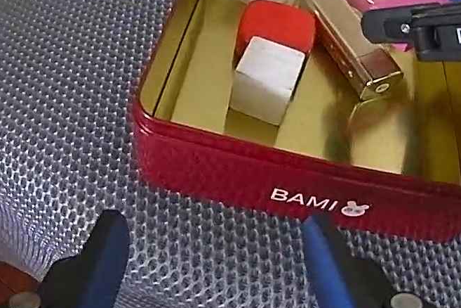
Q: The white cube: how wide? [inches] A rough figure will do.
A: 1 inch, roughly.
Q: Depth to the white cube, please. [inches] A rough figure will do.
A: 8 inches from the camera.
